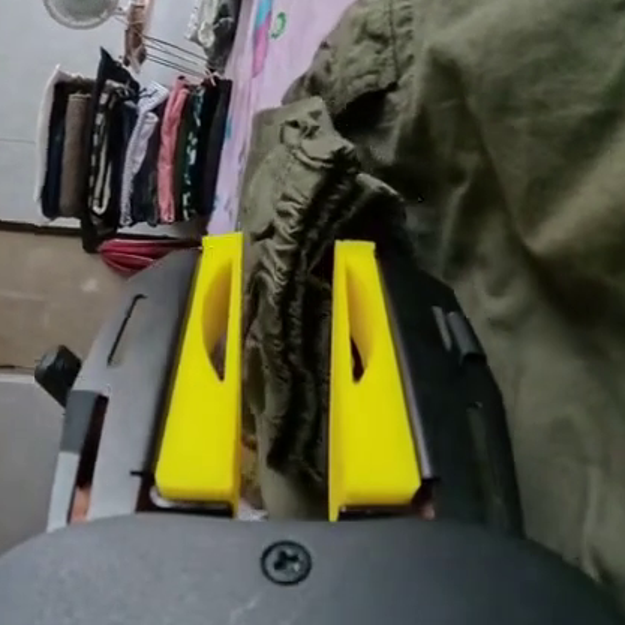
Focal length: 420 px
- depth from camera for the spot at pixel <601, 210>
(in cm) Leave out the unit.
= 8.5
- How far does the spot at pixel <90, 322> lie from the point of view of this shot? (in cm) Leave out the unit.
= 221.4
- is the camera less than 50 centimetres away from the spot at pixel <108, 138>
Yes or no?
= no
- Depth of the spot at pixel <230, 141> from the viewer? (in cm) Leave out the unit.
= 92.9
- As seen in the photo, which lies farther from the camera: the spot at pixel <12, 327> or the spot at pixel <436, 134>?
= spot at pixel <12, 327>
